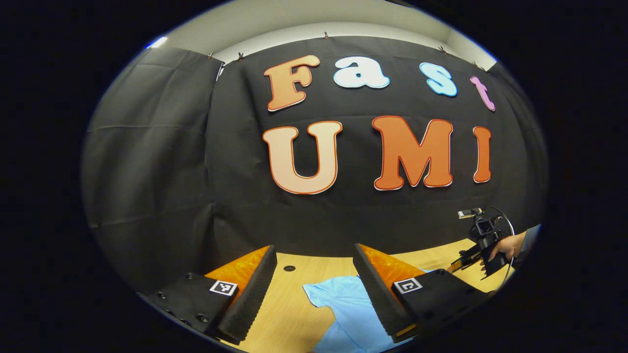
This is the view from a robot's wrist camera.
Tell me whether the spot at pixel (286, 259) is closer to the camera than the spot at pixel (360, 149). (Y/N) N.
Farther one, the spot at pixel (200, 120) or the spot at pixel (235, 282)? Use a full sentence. Comparing the spot at pixel (200, 120) with the spot at pixel (235, 282), the object at greater depth is the spot at pixel (200, 120).
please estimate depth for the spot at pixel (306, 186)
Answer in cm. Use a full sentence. The estimated depth of the spot at pixel (306, 186) from the camera is 63.3 cm.
